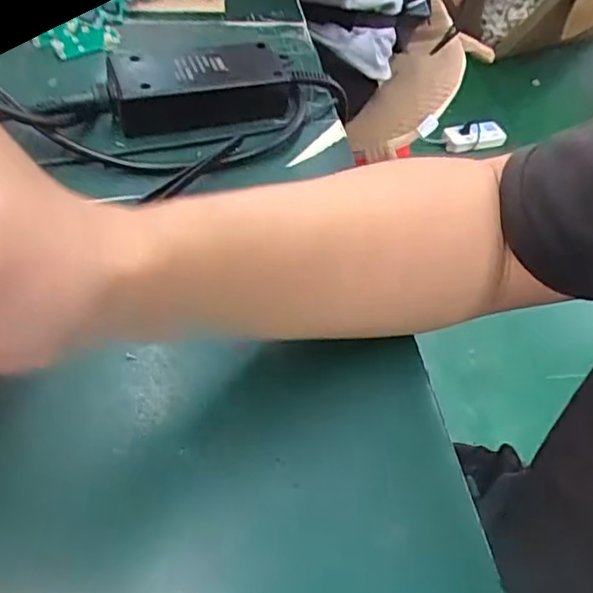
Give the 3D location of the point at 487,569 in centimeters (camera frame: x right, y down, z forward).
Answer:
(8.3, 11.8, 26.5)

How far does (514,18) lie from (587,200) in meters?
1.823

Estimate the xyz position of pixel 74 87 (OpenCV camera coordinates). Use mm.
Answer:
(-143, -135, 396)

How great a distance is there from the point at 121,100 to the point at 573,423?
0.328 metres

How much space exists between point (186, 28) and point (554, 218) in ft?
1.166

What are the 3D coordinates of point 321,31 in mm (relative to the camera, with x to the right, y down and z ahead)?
(30, -321, 744)

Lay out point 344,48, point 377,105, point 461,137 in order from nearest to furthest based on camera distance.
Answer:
point 344,48 < point 377,105 < point 461,137

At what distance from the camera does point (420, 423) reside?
0.973ft

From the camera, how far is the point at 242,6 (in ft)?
1.958

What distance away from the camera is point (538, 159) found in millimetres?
302

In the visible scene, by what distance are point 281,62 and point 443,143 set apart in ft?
4.144

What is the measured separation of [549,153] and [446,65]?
2.161 feet

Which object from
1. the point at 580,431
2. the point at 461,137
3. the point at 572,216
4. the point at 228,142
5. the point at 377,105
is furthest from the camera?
the point at 461,137

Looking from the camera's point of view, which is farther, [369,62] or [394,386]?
[369,62]

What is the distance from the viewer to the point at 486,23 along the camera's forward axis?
173.5 centimetres

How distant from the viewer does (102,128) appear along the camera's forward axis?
41.2 centimetres

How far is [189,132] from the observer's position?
416 millimetres

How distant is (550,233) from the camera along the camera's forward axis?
0.289m

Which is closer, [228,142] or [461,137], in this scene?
[228,142]

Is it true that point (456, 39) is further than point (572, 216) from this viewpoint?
Yes

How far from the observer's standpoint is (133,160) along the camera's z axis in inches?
15.44

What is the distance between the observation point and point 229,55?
1.407ft

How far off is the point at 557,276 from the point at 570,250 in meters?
0.023
